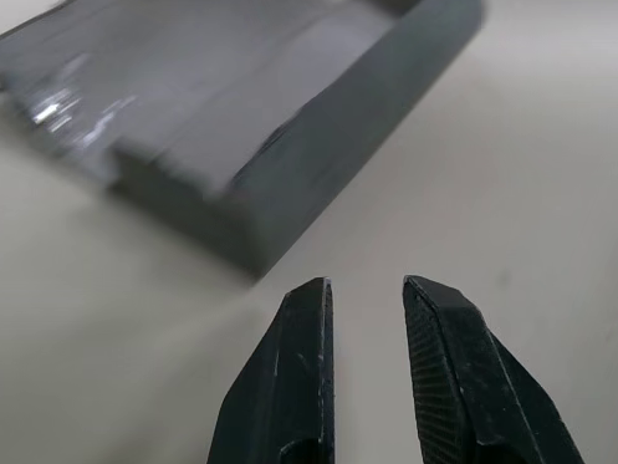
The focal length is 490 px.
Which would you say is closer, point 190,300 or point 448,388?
point 448,388

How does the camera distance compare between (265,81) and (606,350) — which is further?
(265,81)

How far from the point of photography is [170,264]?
5.60 inches

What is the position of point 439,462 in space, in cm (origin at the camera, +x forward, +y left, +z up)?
(6.9, -1.9, -3.3)

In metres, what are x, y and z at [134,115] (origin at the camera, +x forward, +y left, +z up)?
(0.179, 0.063, 0.042)

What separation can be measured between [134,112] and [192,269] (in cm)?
7.3

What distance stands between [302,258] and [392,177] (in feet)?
0.152

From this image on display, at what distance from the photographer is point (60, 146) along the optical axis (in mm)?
169

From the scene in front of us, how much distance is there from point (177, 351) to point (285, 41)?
14.6cm

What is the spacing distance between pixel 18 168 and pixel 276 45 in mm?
112

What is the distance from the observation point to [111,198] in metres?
0.157

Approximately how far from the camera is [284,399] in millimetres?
63

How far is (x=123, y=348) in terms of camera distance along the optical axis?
0.406 feet

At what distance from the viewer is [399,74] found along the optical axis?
16.8 centimetres

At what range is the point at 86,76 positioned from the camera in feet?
0.583

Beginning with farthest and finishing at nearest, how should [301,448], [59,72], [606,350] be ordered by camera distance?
[59,72], [606,350], [301,448]

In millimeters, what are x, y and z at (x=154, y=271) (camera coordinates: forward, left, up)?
(140, 44, -11)

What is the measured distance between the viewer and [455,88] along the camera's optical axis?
7.79 inches

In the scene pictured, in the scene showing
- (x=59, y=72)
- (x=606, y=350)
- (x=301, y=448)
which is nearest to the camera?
(x=301, y=448)

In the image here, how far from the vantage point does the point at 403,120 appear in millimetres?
186

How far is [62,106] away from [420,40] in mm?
128

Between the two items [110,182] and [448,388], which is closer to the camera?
[448,388]

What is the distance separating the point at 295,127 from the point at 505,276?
0.074m
